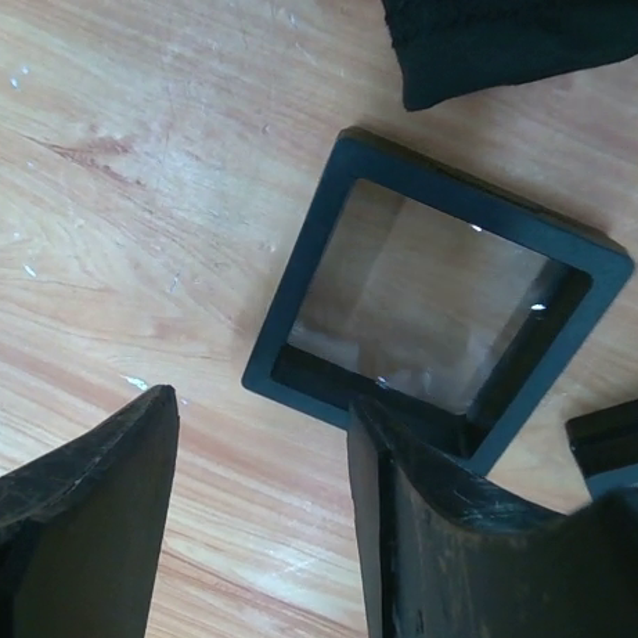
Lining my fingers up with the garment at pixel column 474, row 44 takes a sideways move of 39 millimeters to the right.
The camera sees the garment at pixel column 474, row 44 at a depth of 101 millimeters.
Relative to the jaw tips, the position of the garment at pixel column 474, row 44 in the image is higher.
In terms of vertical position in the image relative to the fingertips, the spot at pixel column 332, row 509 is further down.
